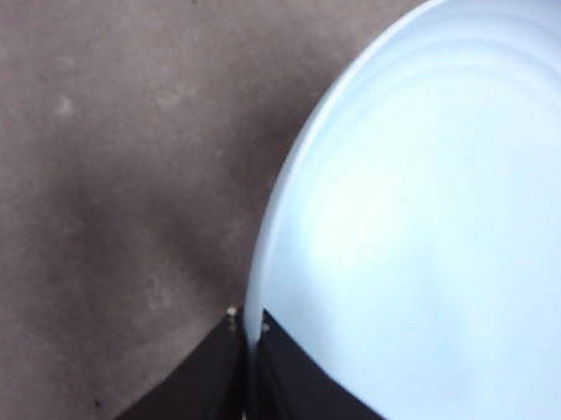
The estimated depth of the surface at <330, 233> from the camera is 16 cm.
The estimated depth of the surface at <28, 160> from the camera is 36 cm.
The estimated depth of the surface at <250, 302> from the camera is 12 cm.
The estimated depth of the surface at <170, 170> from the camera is 38 cm.
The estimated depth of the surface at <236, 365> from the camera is 11 cm.
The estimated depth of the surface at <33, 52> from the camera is 40 cm.
